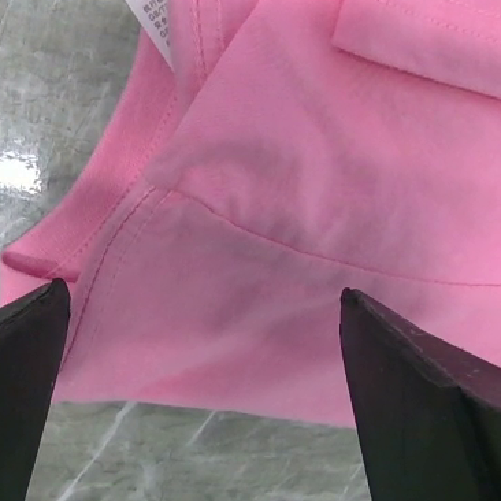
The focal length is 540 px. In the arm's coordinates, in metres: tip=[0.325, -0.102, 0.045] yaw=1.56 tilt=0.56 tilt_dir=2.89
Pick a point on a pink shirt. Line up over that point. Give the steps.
Pink shirt: pixel (407, 111)
Going straight down, the gripper lands at: (196, 270)
Error right in the image: about 0.064 m
Error up in the image: about 0.049 m
Image right, in the arm's axes = (cos(yaw), sin(yaw)) = (cos(1.56), sin(1.56)) = (0.011, 1.000)
Image up, in the arm's axes = (-sin(yaw), cos(yaw)) = (-1.000, 0.011)
Move = error right * image right + error up * image up = 0.064 * (0.011, 1.000) + 0.049 * (-1.000, 0.011) = (-0.048, 0.065) m
Target = tip + move = (0.325, -0.102) + (-0.048, 0.065) = (0.277, -0.037) m
Length of the move = sqrt((-0.048)^2 + 0.065^2) = 0.081 m
Lined up before the move (within 0.02 m)? 0.081 >= 0.02, so no
